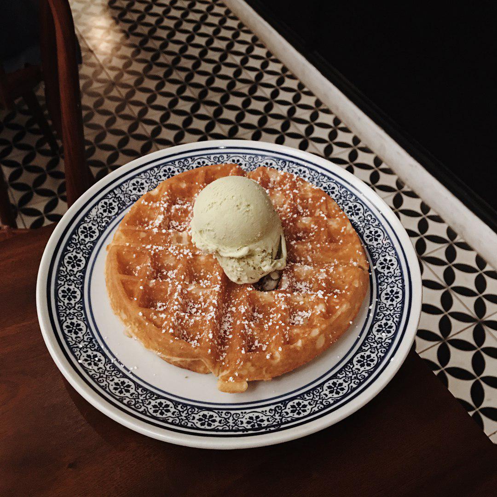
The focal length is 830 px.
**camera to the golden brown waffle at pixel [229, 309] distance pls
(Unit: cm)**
Somewhere near 56.0 cm.

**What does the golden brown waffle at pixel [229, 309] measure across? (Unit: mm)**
It measures about 176 mm.

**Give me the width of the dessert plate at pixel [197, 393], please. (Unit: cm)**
Just about 24.3 cm.

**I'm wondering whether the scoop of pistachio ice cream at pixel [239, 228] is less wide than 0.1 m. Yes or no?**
yes

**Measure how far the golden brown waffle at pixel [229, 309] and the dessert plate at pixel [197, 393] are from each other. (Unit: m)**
0.068 m

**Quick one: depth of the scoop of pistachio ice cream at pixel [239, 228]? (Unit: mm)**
Its depth is about 552 mm.

